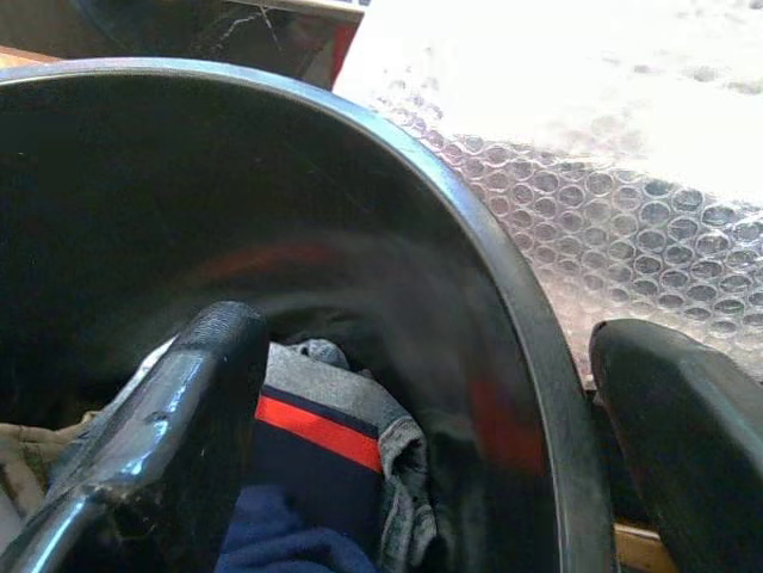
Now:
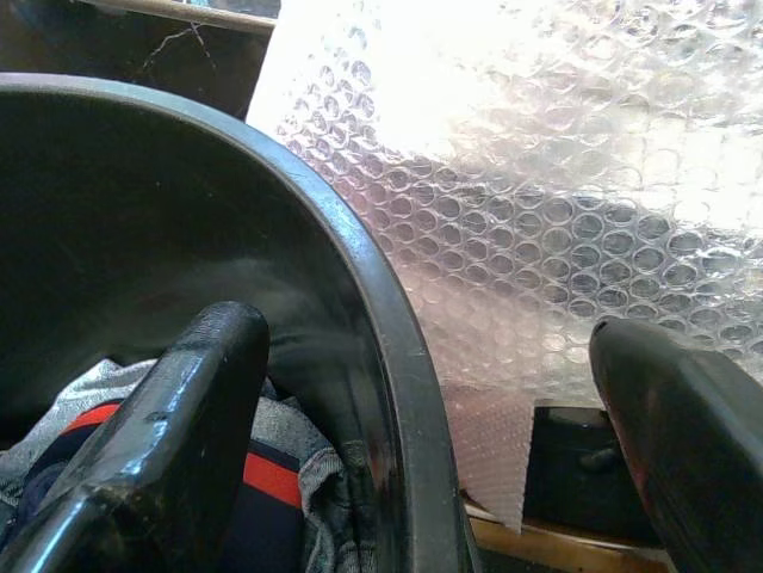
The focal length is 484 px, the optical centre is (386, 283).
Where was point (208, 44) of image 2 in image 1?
[273, 27]
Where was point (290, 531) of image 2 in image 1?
[369, 493]
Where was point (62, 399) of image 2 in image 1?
[144, 364]
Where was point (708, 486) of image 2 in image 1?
on the gripper
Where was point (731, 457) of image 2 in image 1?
on the gripper
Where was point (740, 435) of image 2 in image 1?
on the gripper
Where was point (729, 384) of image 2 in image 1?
on the gripper
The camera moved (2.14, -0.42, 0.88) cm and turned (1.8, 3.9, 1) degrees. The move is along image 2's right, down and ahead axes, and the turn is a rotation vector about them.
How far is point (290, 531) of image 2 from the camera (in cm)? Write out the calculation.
In image 1: (369, 493)
Lens distortion: small
With the camera's turn undone = (369, 493) rotated by (-1.8, -3.9, -1) degrees = (339, 513)
Parallax in x = 339 - 290 = 49 px
Pixels from centre = 339 - 386 = -47 px
Depth = (focal length * move right - pixels from centre * move ahead) / parallax = (484 * 2.14 - (-47) * 0.88) / 49 = (1035.76 - (-41.36)) / 49 = 1077.12 / 49 = 22.0 cm
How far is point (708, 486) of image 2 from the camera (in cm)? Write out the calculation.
In image 1: it moves with the camera, so can't triangulate
Depth: about 6.8 cm
